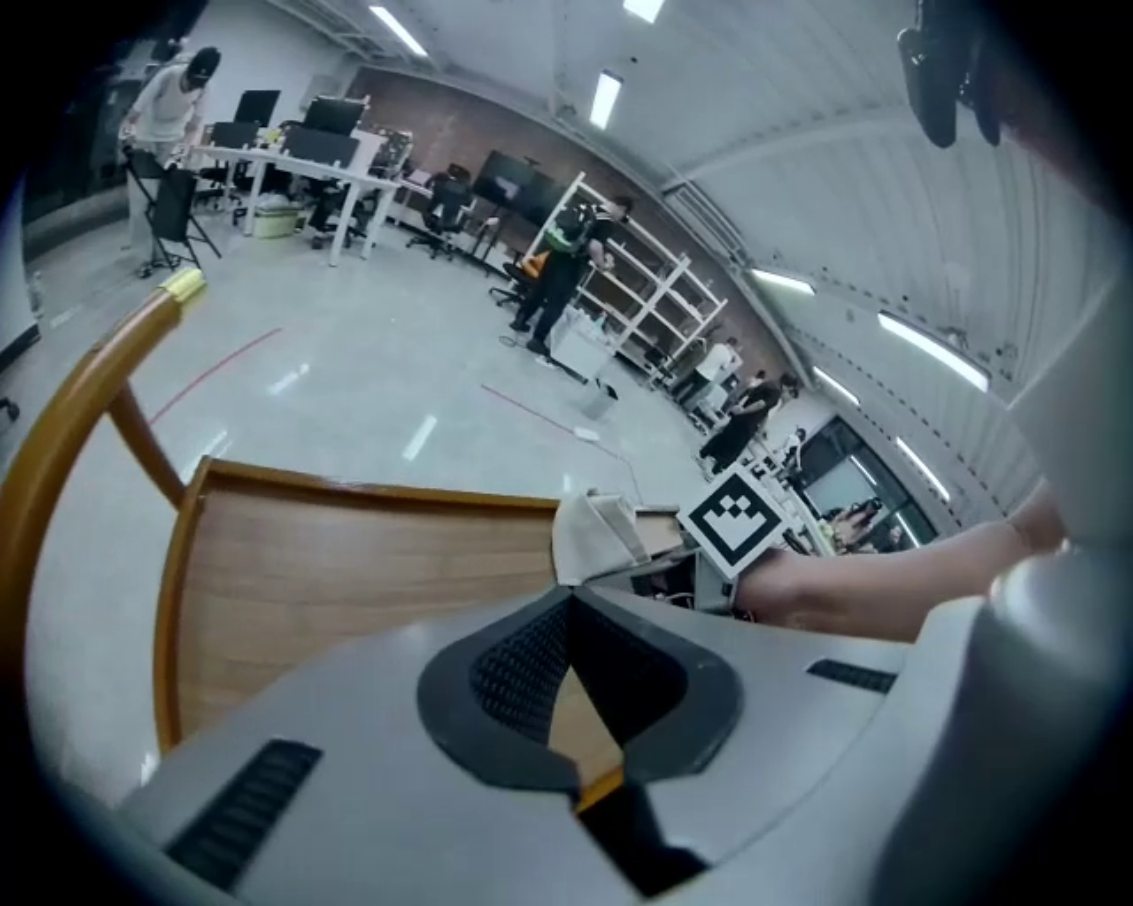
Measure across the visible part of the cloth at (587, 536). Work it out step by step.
True span ≈ 9.1 cm
Edges: (553, 547), (634, 521)
Apparent span = sqrt((634 - 553)^2 + (547 - 521)^2) = 85 px
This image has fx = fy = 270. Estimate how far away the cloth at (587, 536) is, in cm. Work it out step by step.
Depth = focal length * true span / apparent span = 270 * 9.1 / 85 = 28.9 cm
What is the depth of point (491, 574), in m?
0.229
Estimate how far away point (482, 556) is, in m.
0.235
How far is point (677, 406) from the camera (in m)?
4.755
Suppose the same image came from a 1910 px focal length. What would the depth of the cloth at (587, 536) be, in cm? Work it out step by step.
Depth = focal length * true span / apparent span = 1910 * 9.1 / 85 = 204.5 cm
